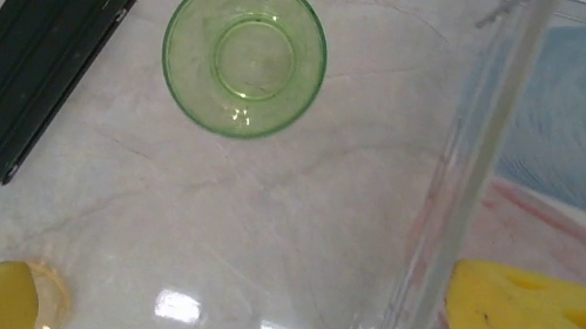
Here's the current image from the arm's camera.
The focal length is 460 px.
How big is the gap between the gripper tips and the green cup? Answer: Estimated at 20.1 cm.
Does the black battery pack lie left or right of the jaws? Answer: Left!
how far in front of the tool tip is the black battery pack, along the approach Answer: 19.3 cm or so.
